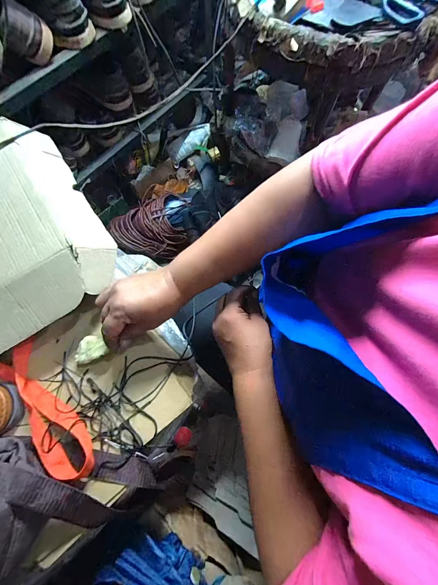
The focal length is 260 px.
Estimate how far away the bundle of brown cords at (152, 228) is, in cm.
87.4
